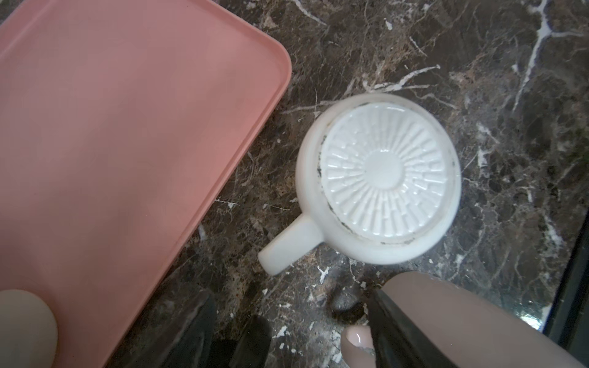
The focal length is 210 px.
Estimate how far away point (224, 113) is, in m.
0.202
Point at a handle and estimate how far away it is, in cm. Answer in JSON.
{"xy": [301, 236], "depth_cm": 10.4}
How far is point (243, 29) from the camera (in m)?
0.208
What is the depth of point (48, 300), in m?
0.174
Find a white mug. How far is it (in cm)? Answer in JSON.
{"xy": [379, 166], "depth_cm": 11.0}
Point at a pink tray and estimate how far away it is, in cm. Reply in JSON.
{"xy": [142, 88], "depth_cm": 20.4}
